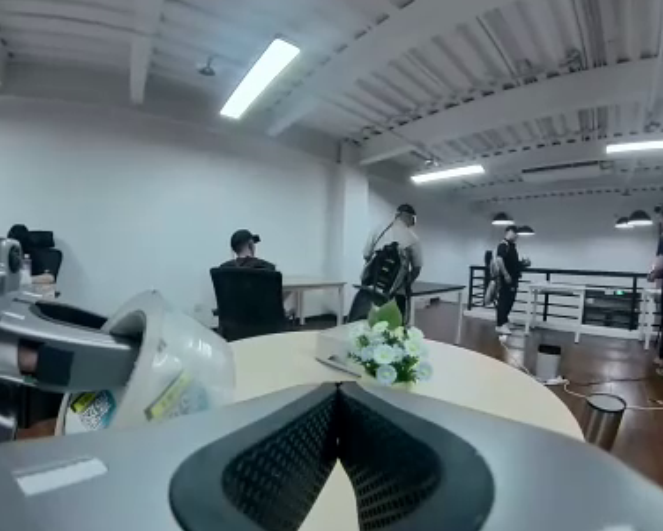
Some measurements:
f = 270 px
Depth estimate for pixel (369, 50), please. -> Roughly 1.79 m from the viewpoint.
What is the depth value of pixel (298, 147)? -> Maybe 3.74 m.
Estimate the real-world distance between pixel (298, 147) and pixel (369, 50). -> The distance is about 2.10 m.
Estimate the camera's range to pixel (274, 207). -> I'd say 3.60 m.
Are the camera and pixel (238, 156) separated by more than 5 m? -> No
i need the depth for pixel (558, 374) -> 1.87 m or so.
